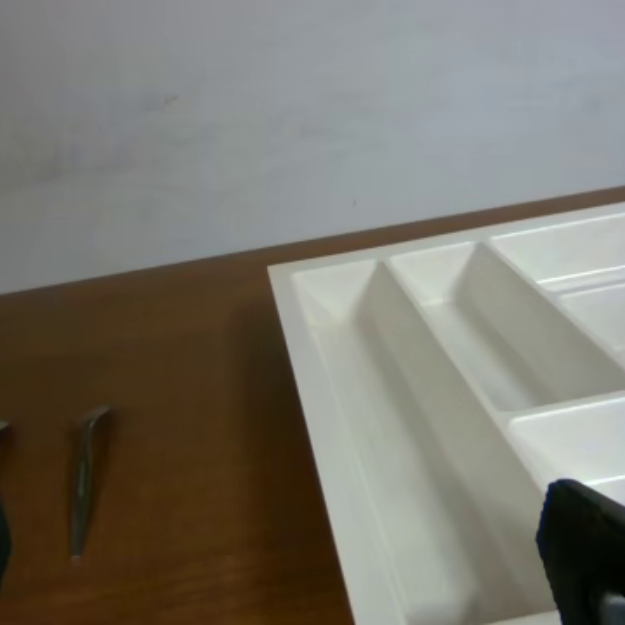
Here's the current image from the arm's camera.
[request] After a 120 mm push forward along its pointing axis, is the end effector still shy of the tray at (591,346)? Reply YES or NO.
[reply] YES.
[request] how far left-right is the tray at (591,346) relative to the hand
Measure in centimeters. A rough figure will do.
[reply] 18 cm right.
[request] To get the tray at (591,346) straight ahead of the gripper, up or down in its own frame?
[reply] Down.
